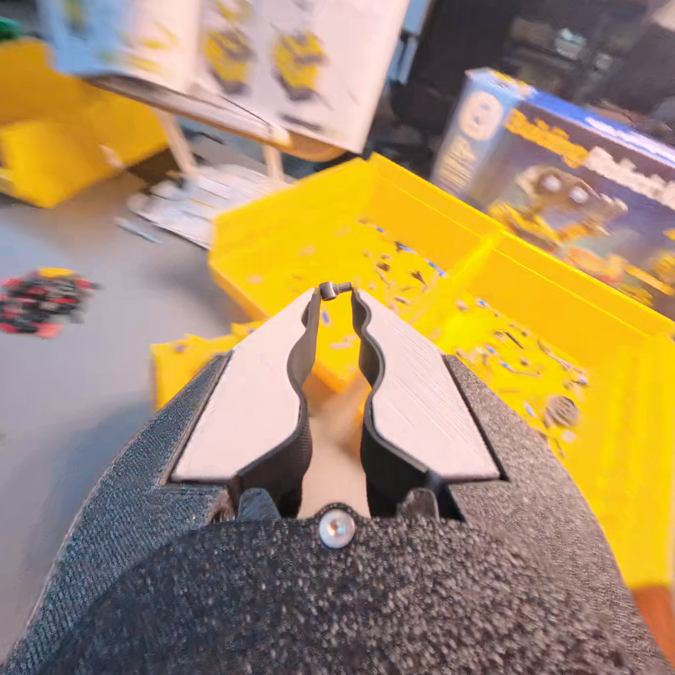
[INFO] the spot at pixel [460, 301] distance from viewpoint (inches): 17.4
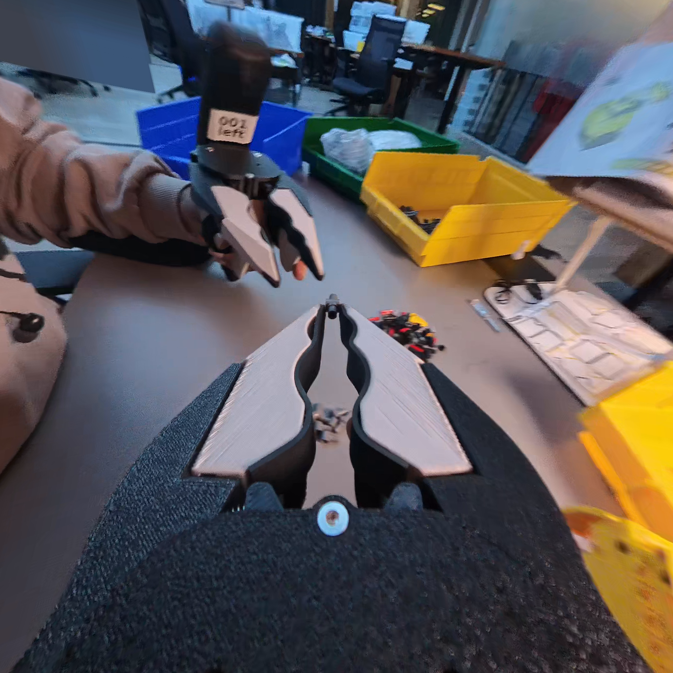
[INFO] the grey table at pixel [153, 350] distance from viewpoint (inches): 10.7
